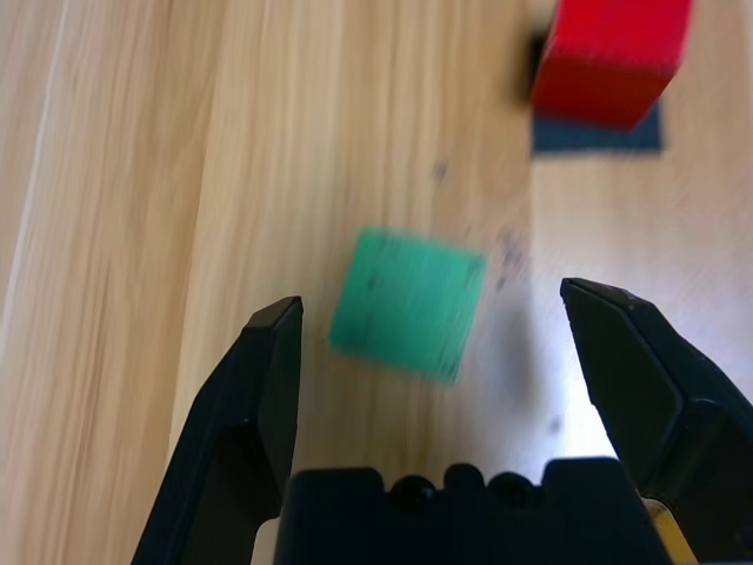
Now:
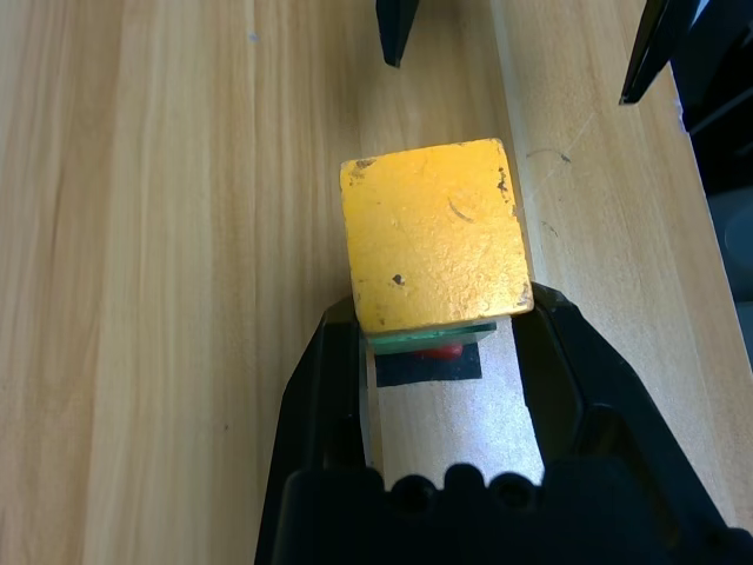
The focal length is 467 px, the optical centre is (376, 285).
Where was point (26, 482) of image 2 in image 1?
[136, 253]
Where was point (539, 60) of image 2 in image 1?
out of view
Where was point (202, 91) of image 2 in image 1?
out of view
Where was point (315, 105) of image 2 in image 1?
out of view
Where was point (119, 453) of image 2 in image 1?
[230, 235]
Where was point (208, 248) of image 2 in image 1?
[342, 34]
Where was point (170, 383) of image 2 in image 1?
[289, 168]
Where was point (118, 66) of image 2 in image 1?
out of view
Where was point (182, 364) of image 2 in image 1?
[305, 150]
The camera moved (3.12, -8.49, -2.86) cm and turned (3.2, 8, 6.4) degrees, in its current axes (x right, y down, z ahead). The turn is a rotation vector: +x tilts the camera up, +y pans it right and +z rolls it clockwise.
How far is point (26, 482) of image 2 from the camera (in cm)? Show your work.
Same point in image 1: (136, 253)
Lens distortion: small
Without the rotation = (136, 253) rotated by (-3.2, -8, -6.4) degrees = (46, 311)
Disparity in y = 311 - 482 = -171 px
Pixels from centre = 311 - 285 = 26 px
Depth = (focal length * move down - pixels from centre * move ahead) / disparity = (467 * (-8.49) - 26 * (-2.86)) / (-171) = (-3964.83 - (-74.36)) / (-171) = -3890.47 / (-171) = 22.8 cm
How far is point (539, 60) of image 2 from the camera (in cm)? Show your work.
Same point in image 1: out of view, so can't triangulate
Estimated depth ~ 27.1 cm
